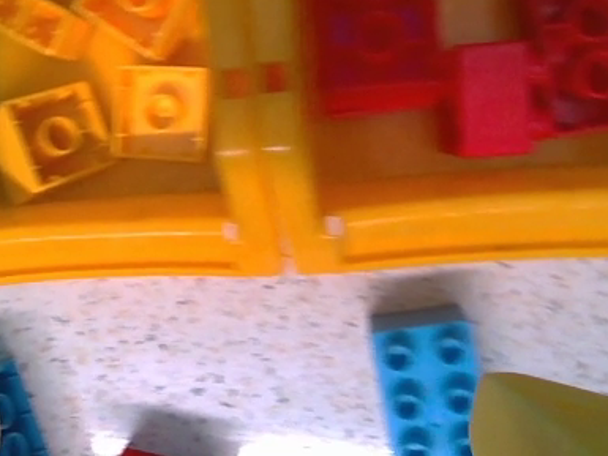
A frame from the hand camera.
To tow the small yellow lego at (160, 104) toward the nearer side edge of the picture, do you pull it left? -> yes
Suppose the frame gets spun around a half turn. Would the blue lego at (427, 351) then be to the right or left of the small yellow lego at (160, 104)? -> left
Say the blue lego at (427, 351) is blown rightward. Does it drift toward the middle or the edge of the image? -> the edge
